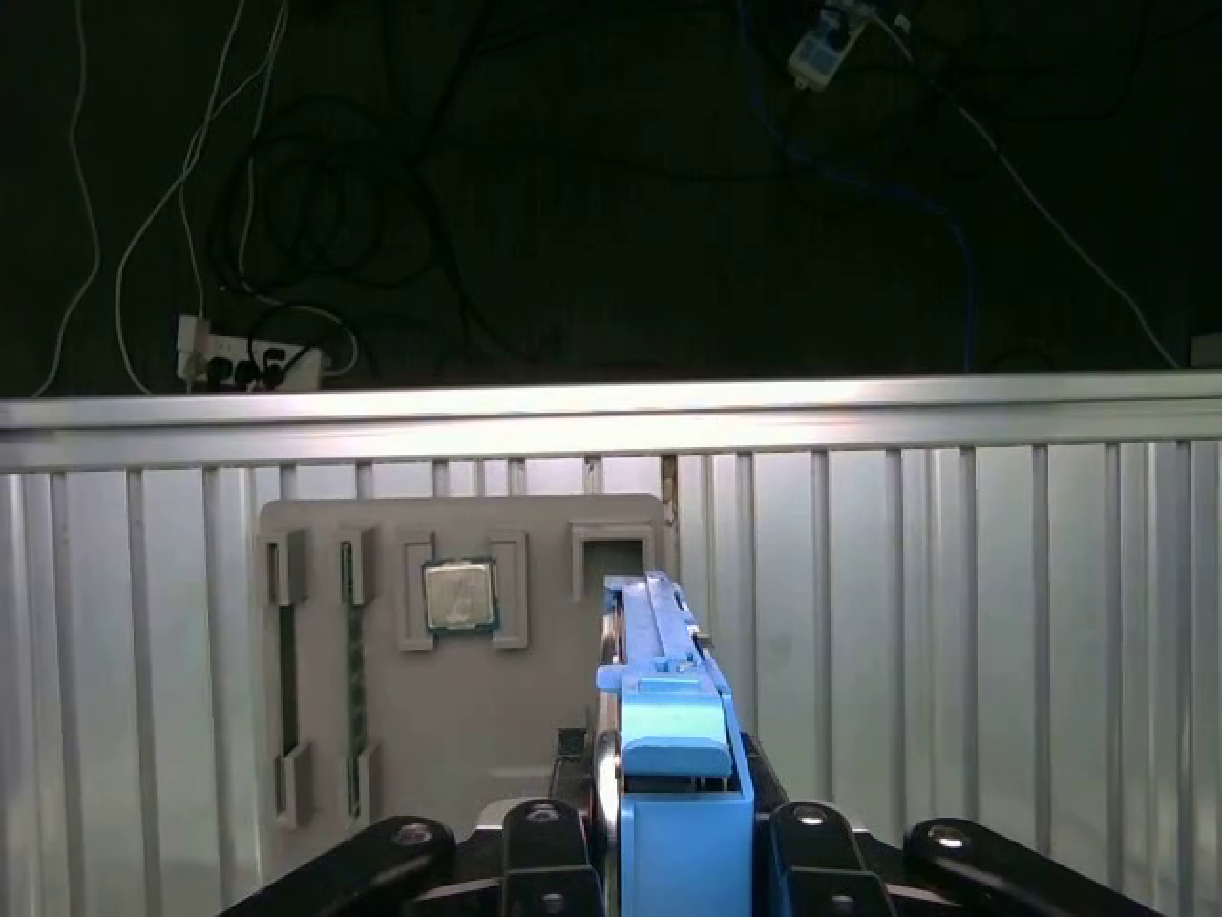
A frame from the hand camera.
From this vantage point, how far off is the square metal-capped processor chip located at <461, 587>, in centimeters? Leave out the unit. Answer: 37.4
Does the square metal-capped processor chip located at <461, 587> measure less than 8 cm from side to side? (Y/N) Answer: Y.
